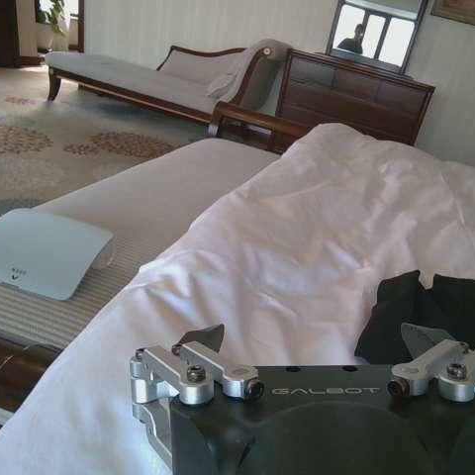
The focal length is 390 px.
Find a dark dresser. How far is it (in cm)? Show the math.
Location: (380, 103)
Endpoints: (282, 82), (424, 116)
Span in pixels = √((424 − 282)² + (116 − 82)²) = 146 px
Actual span ≈ 112.7 cm
Depth = focal length × actual span ÷ span in pixels = 390 × 112.7 ÷ 146 = 301.0 cm
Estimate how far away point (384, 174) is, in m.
1.155
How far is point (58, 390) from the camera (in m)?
0.268
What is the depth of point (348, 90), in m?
2.998
